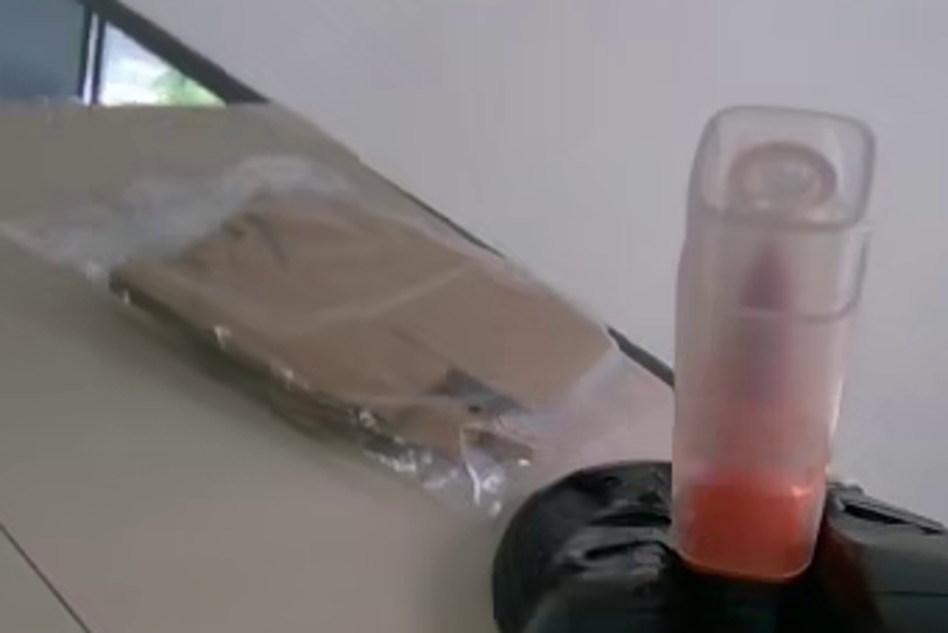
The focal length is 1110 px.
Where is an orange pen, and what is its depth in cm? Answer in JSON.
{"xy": [765, 327], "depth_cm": 7.5}
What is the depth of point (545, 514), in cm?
45.7
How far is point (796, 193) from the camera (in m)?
0.074
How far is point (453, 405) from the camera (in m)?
0.495
